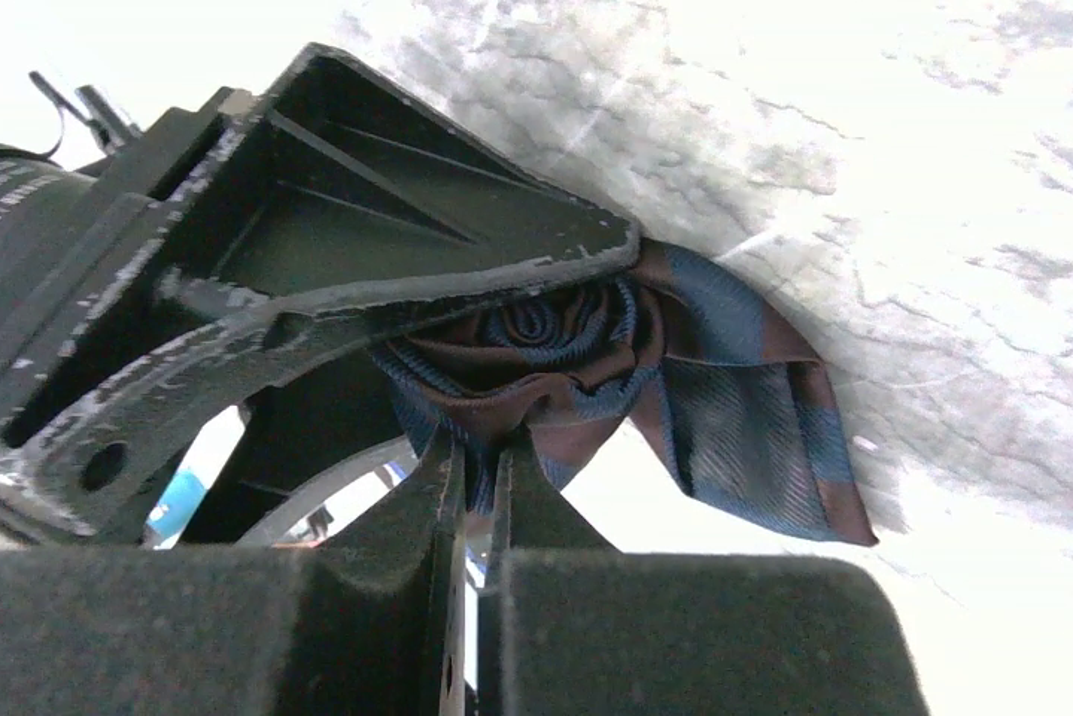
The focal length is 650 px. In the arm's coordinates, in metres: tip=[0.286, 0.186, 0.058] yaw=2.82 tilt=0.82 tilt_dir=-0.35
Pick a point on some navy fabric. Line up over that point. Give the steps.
Navy fabric: at (654, 346)
Where the gripper would land: (633, 327)
Offset right in the image ≈ 0.016 m
Offset up in the image ≈ 0.018 m, after correcting for the viewing angle (in raw pixels, the point is below the landing spot)
Image right, in the arm's axes = (cos(yaw), sin(yaw)) = (cos(2.82), sin(2.82)) = (-0.949, 0.316)
Image up, in the arm's axes = (-sin(yaw), cos(yaw)) = (-0.316, -0.949)
Move = offset right * image right + offset up * image up = 0.016 * (-0.949, 0.316) + 0.018 * (-0.316, -0.949) = (-0.021, -0.012) m
New position = tip + move = (0.286, 0.186) + (-0.021, -0.012) = (0.265, 0.174) m
Distance to move = sqrt((-0.021)^2 + (-0.012)^2) = 0.024 m
Lined up before the move (within 0.02 m)? 0.024 >= 0.02, so no
